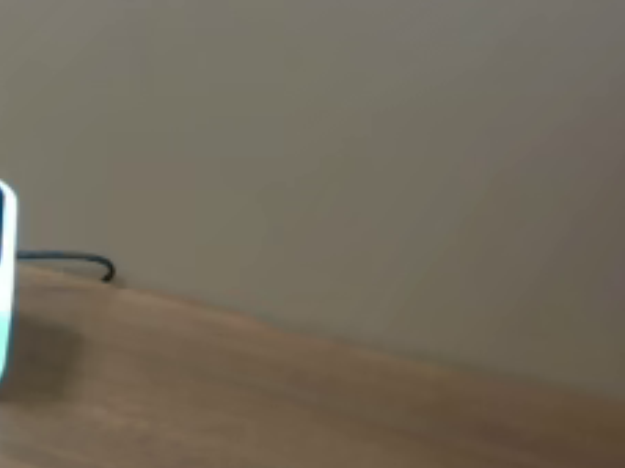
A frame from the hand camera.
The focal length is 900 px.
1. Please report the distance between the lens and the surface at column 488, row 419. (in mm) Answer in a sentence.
The camera sees the surface at column 488, row 419 at a depth of 577mm.
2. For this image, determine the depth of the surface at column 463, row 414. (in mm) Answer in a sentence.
Along the camera's viewing axis, the surface at column 463, row 414 is 577mm out.
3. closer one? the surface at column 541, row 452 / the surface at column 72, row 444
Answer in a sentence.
Weighing the surface at column 541, row 452 against the surface at column 72, row 444 for camera distance, the nearer is the surface at column 72, row 444.
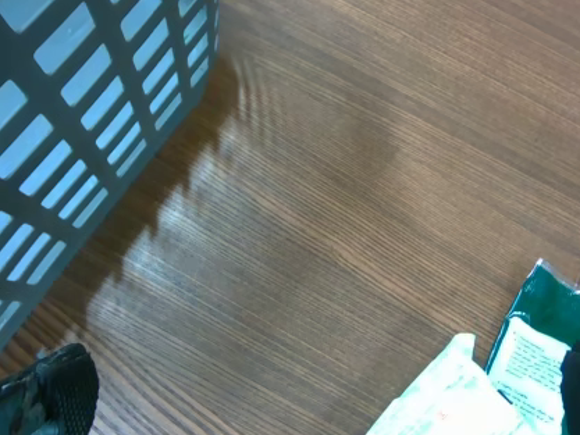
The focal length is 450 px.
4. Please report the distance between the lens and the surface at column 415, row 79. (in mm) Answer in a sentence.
The camera sees the surface at column 415, row 79 at a depth of 360mm.
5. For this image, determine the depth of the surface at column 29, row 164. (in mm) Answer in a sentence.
Along the camera's viewing axis, the surface at column 29, row 164 is 192mm out.
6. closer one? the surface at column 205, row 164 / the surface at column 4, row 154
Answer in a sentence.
Weighing the surface at column 205, row 164 against the surface at column 4, row 154 for camera distance, the nearer is the surface at column 4, row 154.
